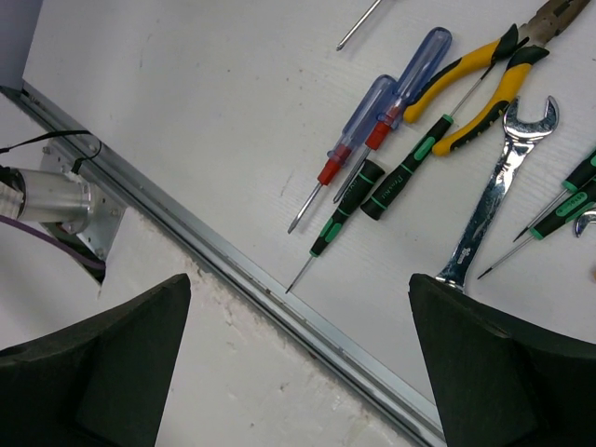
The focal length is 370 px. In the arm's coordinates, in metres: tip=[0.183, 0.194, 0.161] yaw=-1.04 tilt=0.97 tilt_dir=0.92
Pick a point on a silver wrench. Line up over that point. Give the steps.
Silver wrench: pixel (493, 199)
Where the gripper would land: (400, 258)
Gap right in the picture: about 0.069 m
Gap up in the picture: about 0.045 m
Picture right, in the arm's axes = (cos(yaw), sin(yaw)) = (cos(-1.04), sin(-1.04)) = (0.506, -0.862)
Picture up, in the arm's axes = (-sin(yaw), cos(yaw)) = (0.862, 0.506)
Move = gap right * picture right + gap up * picture up = 0.069 * (0.506, -0.862) + 0.045 * (0.862, 0.506) = (0.074, -0.037) m
Target = tip + move = (0.183, 0.194) + (0.074, -0.037) = (0.257, 0.157) m
Length of the move = sqrt(0.074^2 + (-0.037)^2) = 0.083 m
Lined up before moving (within 0.02 m)? 0.083 >= 0.02, so no
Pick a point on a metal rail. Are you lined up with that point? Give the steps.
Metal rail: pixel (234, 271)
Where the gripper would land: (400, 258)
Gap right in the picture: about -0.175 m
Gap up in the picture: about -0.016 m
Picture right, in the arm's axes = (cos(yaw), sin(yaw)) = (cos(-1.04), sin(-1.04)) = (0.506, -0.862)
Picture up, in the arm's axes = (-sin(yaw), cos(yaw)) = (0.862, 0.506)
Move = gap right * picture right + gap up * picture up = -0.175 * (0.506, -0.862) + (-0.016) * (0.862, 0.506) = (-0.102, 0.143) m
Target = tip + move = (0.183, 0.194) + (-0.102, 0.143) = (0.081, 0.337) m
Length of the move = sqrt((-0.102)^2 + 0.143^2) = 0.176 m
Lined up (within 0.02 m)? 0.176 >= 0.02, so no
